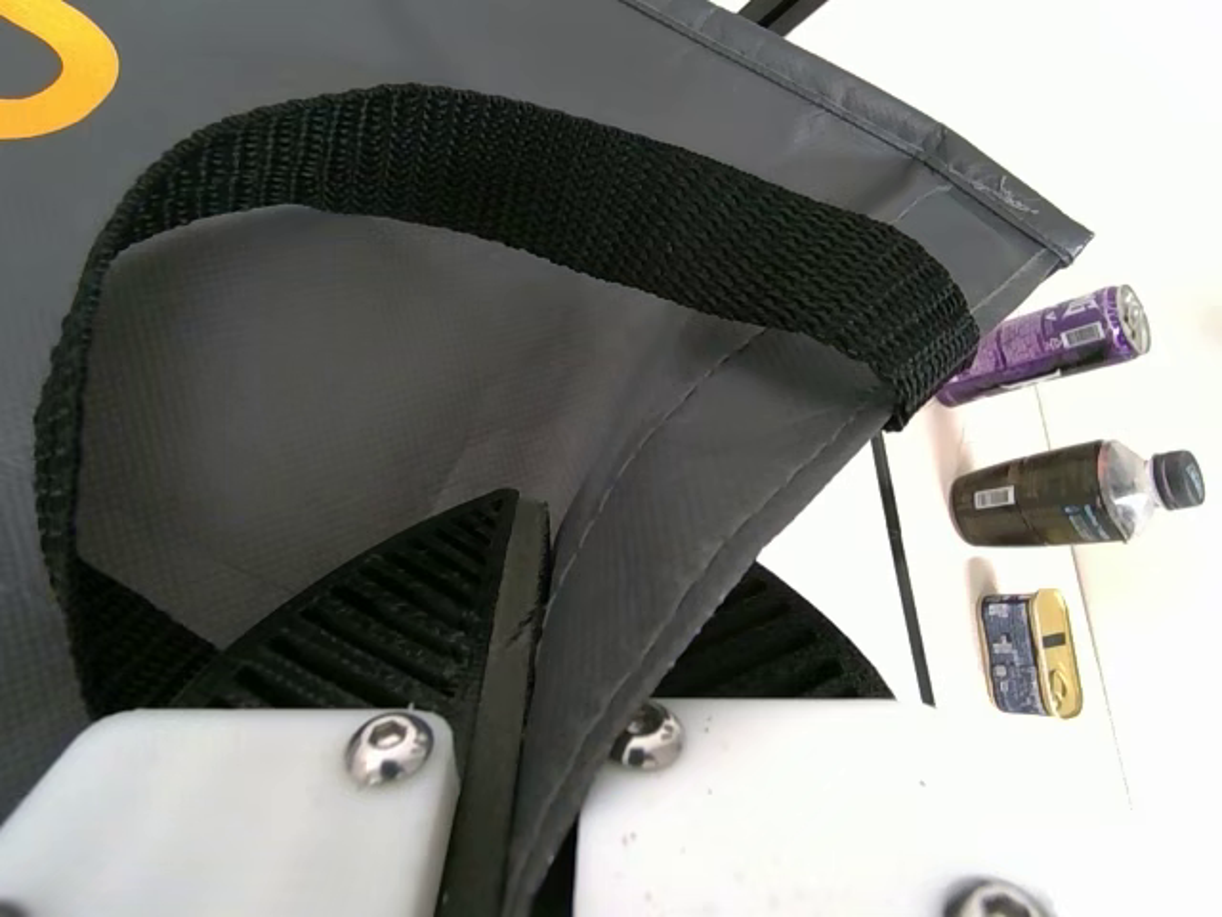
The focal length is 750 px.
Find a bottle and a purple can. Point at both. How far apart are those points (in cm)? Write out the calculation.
Bottle: at (1043, 499), depth: about 56.1 cm
Purple can: at (1030, 348), depth: about 56.8 cm
Offset in the image plane: about 11.6 cm
Depth offset = 56.8 - 56.1 = 0.7 cm
Straight-line distance = sqrt(offset in the image plane^2 + depth offset^2) = sqrt(11.6^2 + 0.7^2) = 11.6 cm
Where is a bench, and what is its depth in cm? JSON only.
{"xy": [833, 547], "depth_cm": 51.6}
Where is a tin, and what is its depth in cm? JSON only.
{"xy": [1014, 652], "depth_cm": 58.7}
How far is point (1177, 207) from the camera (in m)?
0.651
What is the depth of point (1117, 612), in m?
0.706
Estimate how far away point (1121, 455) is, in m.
0.545
